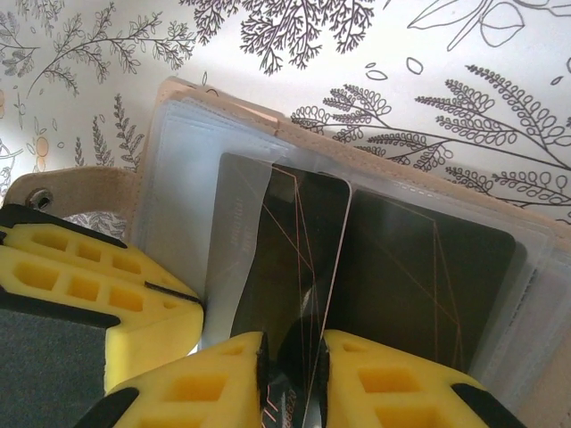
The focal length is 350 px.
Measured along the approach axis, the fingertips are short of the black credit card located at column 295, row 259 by 1.0 centimeters.
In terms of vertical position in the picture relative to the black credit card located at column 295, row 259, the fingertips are further down.
